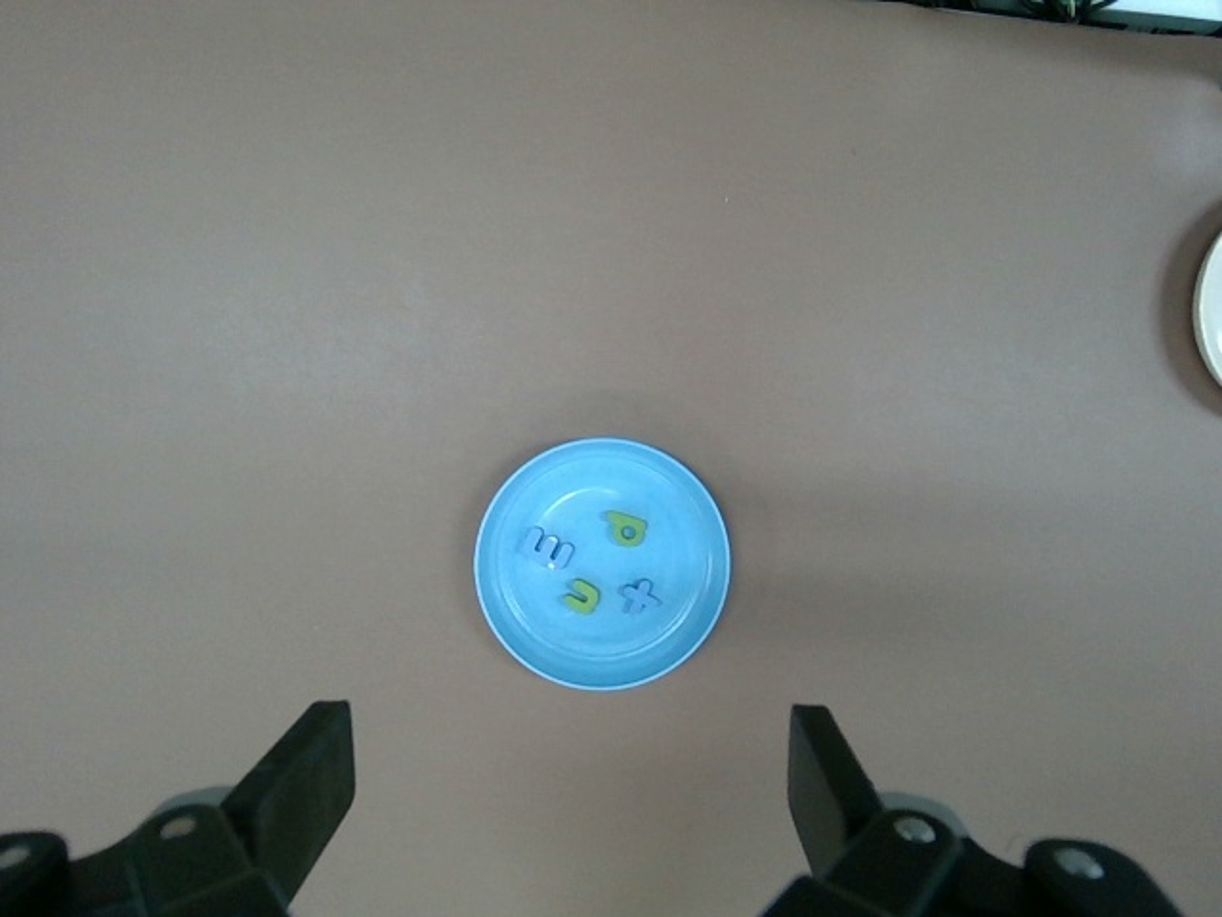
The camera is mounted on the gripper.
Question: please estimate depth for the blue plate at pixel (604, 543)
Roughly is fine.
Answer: 60 centimeters

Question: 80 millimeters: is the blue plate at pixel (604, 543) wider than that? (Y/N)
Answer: Y

